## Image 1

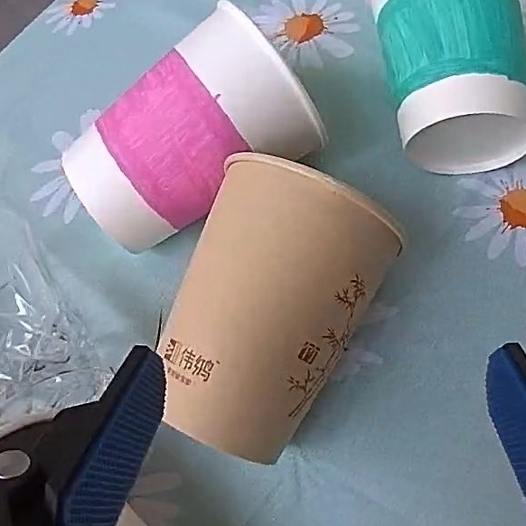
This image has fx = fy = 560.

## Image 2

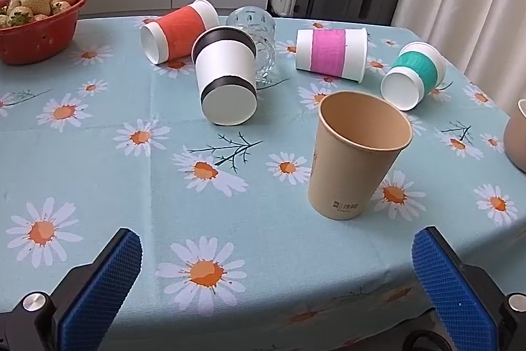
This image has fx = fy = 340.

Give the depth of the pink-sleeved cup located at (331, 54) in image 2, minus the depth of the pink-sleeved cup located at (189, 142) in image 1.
0.234 meters

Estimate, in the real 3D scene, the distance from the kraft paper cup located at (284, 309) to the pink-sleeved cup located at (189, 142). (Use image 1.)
around 0.071 meters

